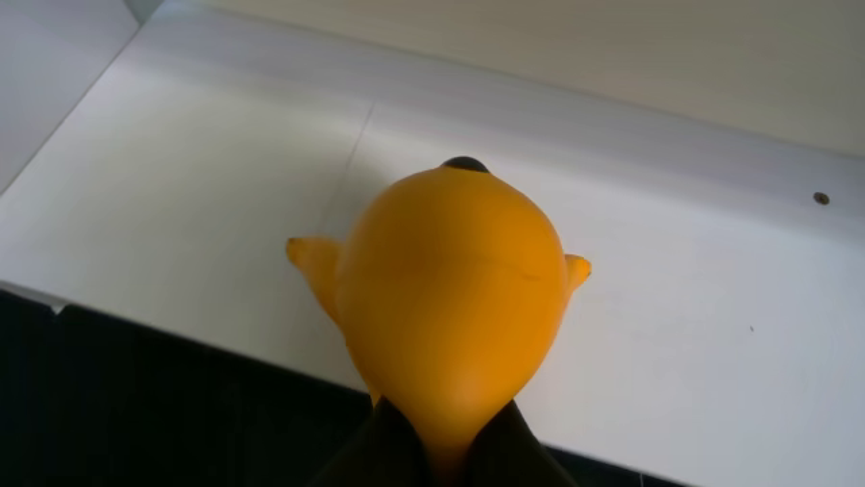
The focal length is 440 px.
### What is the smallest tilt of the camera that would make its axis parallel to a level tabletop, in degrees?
63

